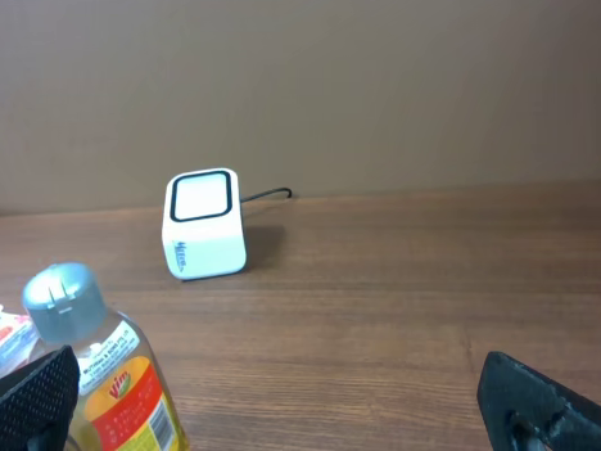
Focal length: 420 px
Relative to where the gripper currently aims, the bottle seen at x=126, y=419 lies 0.074 m left and 0.102 m down.
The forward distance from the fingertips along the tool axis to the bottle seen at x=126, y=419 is 0.071 m.
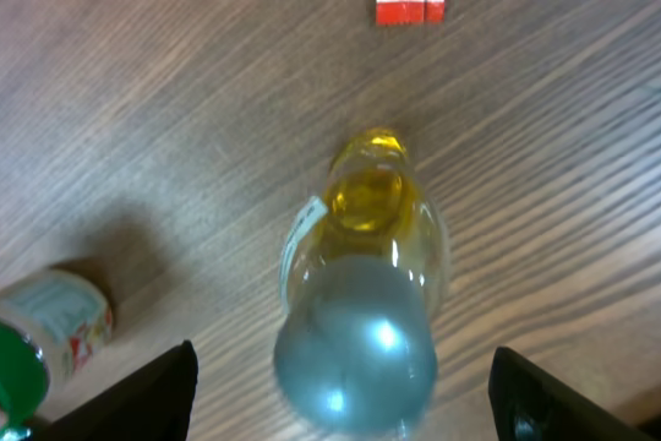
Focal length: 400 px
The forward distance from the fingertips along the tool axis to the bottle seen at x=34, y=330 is 0.093 m.
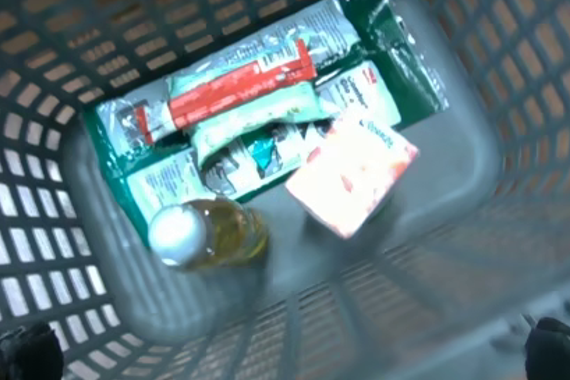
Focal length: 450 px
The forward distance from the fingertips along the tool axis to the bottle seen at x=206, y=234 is 0.132 m.
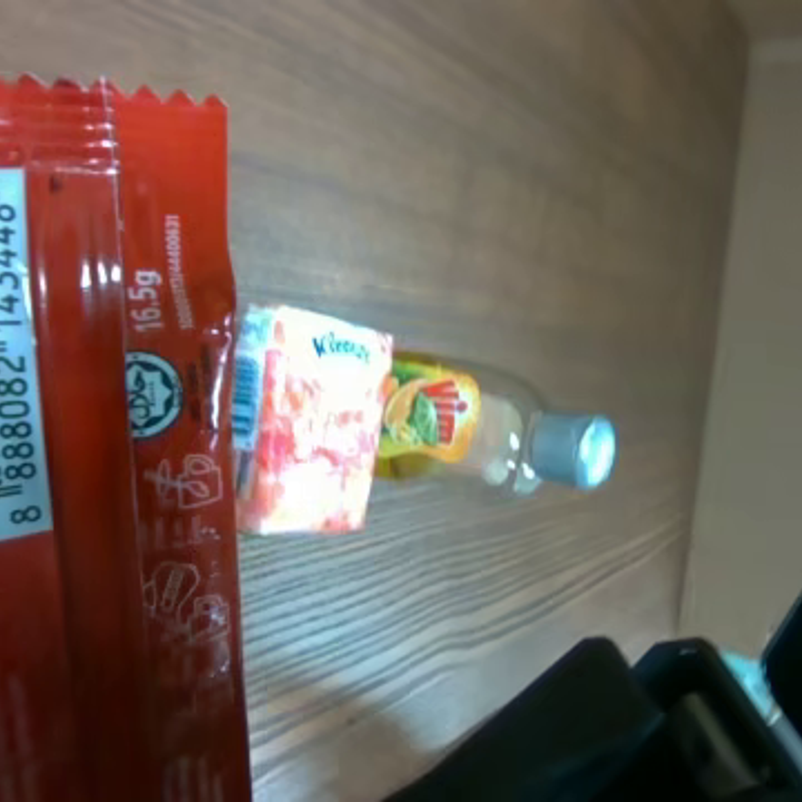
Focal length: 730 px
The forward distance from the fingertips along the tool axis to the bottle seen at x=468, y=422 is 0.215 m.
